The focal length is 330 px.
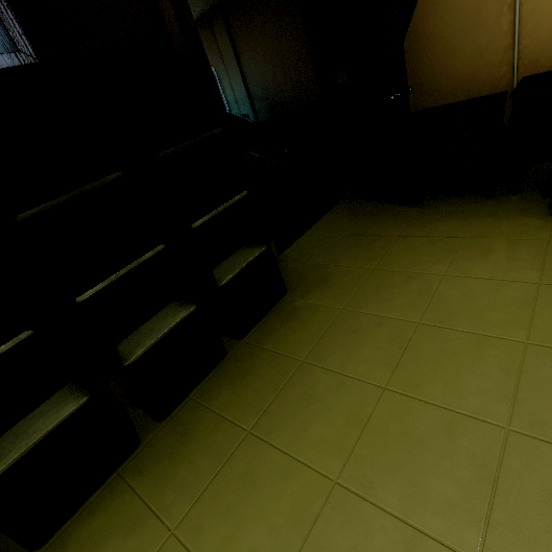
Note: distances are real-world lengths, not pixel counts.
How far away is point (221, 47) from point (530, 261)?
6.41 m

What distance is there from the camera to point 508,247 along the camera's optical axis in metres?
2.26

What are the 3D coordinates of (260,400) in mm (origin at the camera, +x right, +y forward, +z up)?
(-84, 1818, -677)

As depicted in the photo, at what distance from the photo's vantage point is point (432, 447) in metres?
1.34

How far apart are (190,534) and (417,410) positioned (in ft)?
3.56

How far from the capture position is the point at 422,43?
3.07m

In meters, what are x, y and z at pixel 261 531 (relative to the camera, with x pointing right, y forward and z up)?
(-0.06, 1.28, -0.98)

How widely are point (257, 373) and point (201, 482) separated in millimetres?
642

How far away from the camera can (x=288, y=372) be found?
193cm

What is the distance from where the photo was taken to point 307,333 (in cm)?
216

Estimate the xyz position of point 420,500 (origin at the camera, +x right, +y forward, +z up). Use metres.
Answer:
(0.52, 1.20, -0.81)

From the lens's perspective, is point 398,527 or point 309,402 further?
point 309,402

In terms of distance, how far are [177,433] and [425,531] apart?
4.05 ft

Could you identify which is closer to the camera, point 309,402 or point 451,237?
point 309,402

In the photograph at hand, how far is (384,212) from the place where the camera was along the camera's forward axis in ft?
11.0

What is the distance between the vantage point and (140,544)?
138cm

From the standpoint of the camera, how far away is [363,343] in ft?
6.34

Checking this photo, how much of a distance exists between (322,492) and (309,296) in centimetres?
137

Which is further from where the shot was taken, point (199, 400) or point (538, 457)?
point (199, 400)

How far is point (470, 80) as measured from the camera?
3.02 meters

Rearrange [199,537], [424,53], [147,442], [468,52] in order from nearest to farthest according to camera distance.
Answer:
[199,537] → [147,442] → [468,52] → [424,53]

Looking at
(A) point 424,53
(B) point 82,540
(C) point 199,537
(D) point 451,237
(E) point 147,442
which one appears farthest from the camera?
(A) point 424,53

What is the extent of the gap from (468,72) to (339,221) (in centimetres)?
171
